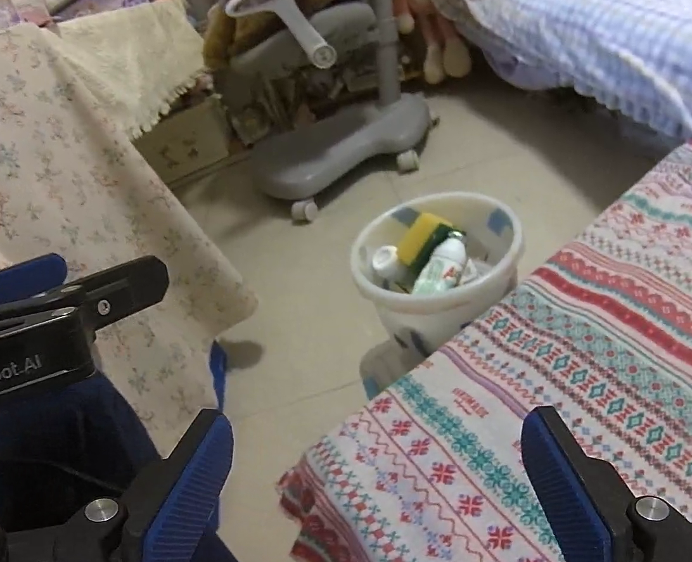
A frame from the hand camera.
- Please tell me the depth of the spot at <339, 510> as seen from the camera. Answer in meters. Roughly is fine.
- 0.27 meters
- Taking the spot at <393, 413> as the closer one, how much farther is the spot at <668, 34> in meters? Roughly is fine.
- 0.23 meters
- From where this photo was taken, how far away is the spot at <455, 433> in meters? Roughly is fine.
- 0.29 meters
- Depth check: which is nearer the camera, the spot at <320, 301> or the spot at <110, 180>?
- the spot at <110, 180>
- I'd like the distance from the camera to the spot at <500, 151>. Answer in meters. Roughly is fine.
- 1.25 meters
- Measure how far the spot at <668, 34> and the spot at <500, 151> are from each other. Answer in meters. Roughly is fine.
- 0.71 meters
